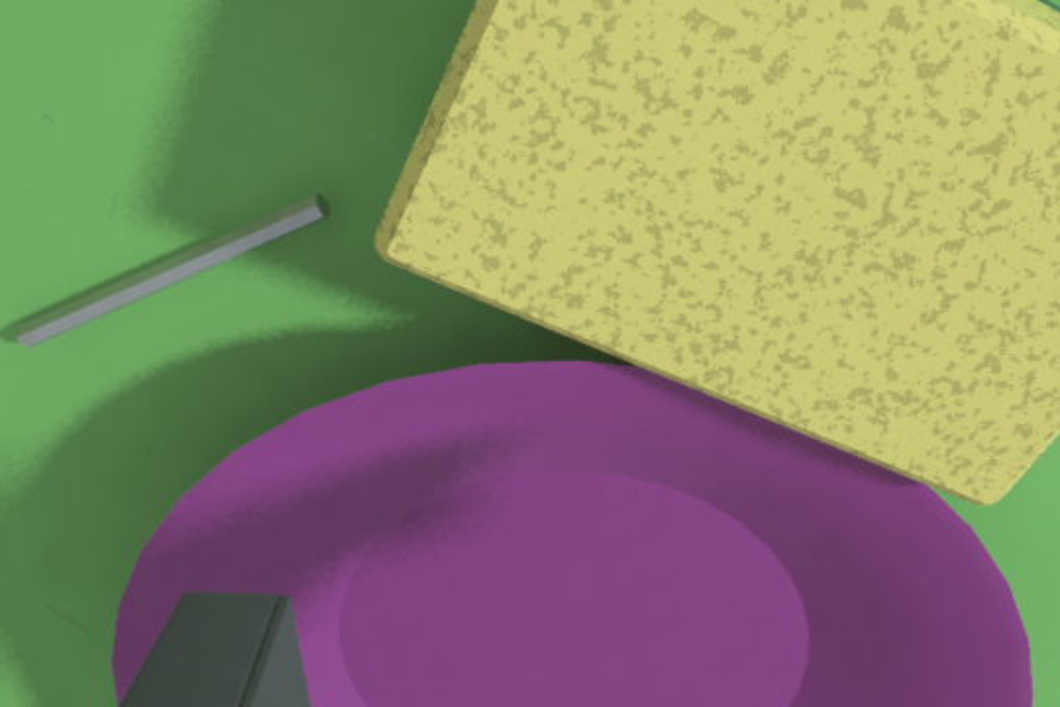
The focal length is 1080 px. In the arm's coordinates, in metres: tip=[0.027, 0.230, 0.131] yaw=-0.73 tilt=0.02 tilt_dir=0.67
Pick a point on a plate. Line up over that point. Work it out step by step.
Plate: at (585, 554)
Going straight down, the gripper lands at: (684, 406)
Gap right in the image ≈ -0.014 m
Gap up in the image ≈ -0.042 m
Image right, in the arm's axes = (cos(yaw), sin(yaw)) = (cos(-0.73), sin(-0.73)) = (0.745, -0.667)
Image up, in the arm's axes = (-sin(yaw), cos(yaw)) = (0.667, 0.745)
Move = gap right * image right + gap up * image up = -0.014 * (0.745, -0.667) + (-0.042) * (0.667, 0.745) = (-0.038, -0.022) m
Goal = tip + move = (0.027, 0.230) + (-0.038, -0.022) = (-0.011, 0.208) m
Distance to move = sqrt((-0.038)^2 + (-0.022)^2) = 0.044 m
Lined up to begin with (within 0.02 m)? 0.044 >= 0.02, so no
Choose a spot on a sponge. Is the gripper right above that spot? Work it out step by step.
Sponge: at (801, 154)
Going straight down, the gripper lands at: (684, 406)
Gap right in the image ≈ 0.010 m
Gap up in the image ≈ 0.043 m
Image right, in the arm's axes = (cos(yaw), sin(yaw)) = (cos(-0.73), sin(-0.73)) = (0.745, -0.667)
Image up, in the arm's axes = (-sin(yaw), cos(yaw)) = (0.667, 0.745)
Move = gap right * image right + gap up * image up = 0.010 * (0.745, -0.667) + 0.043 * (0.667, 0.745) = (0.036, 0.025) m
Goal = tip + move = (0.027, 0.230) + (0.036, 0.025) = (0.063, 0.255) m
Distance to move = sqrt(0.036^2 + 0.025^2) = 0.044 m
Lined up (within 0.02 m)? 0.044 >= 0.02, so no
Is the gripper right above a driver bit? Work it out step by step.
Driver bit: at (175, 270)
Going straight down, the gripper lands at: (684, 406)
Gap right in the image ≈ -0.074 m
Gap up in the image ≈ 0.012 m
Image right, in the arm's axes = (cos(yaw), sin(yaw)) = (cos(-0.73), sin(-0.73)) = (0.745, -0.667)
Image up, in the arm's axes = (-sin(yaw), cos(yaw)) = (0.667, 0.745)
Move = gap right * image right + gap up * image up = -0.074 * (0.745, -0.667) + 0.012 * (0.667, 0.745) = (-0.047, 0.058) m
Goal = tip + move = (0.027, 0.230) + (-0.047, 0.058) = (-0.020, 0.288) m
Distance to move = sqrt((-0.047)^2 + 0.058^2) = 0.075 m
Lined up (within 0.02 m)? 0.075 >= 0.02, so no
